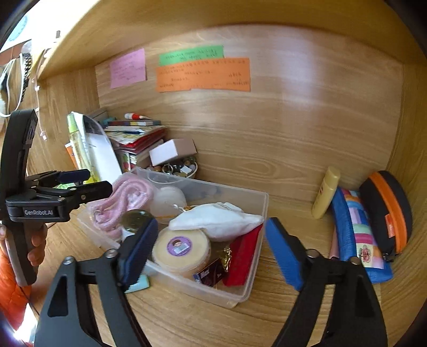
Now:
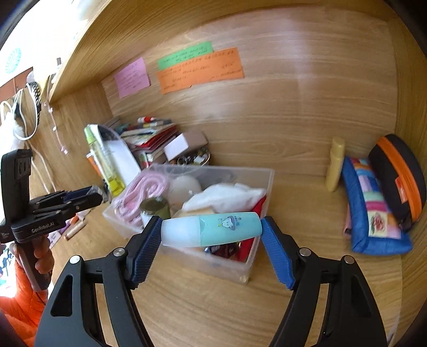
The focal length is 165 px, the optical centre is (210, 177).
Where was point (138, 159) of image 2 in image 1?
[120, 159]
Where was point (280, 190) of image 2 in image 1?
[267, 212]
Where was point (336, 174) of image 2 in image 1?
[326, 202]
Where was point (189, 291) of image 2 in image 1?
[171, 313]
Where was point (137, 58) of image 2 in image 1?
[138, 48]
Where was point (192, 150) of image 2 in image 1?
[179, 158]
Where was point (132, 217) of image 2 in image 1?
[109, 227]
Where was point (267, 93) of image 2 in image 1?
[270, 112]
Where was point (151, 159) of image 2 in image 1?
[134, 162]
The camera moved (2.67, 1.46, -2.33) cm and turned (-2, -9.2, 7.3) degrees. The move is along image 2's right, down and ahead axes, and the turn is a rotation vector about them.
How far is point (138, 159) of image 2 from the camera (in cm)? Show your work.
In image 1: (120, 159)
Lens distortion: too large to triangulate
Estimated depth ≈ 37.3 cm
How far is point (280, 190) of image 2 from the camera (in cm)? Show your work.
In image 1: (267, 212)
Lens distortion: small
With the camera's turn undone = (267, 212) rotated by (2, 9.2, -7.3) degrees = (302, 199)
Shift in x = 302 - 280 = 22 px
Pixels from centre = 302 - 210 = 92 px
Depth = (focal length * move right - pixels from centre * move ahead) / shift = (165 * 2.67 - 92 * (-2.33)) / 22 = (440.55 - (-214.36)) / 22 = 654.91 / 22 = 29.8 cm
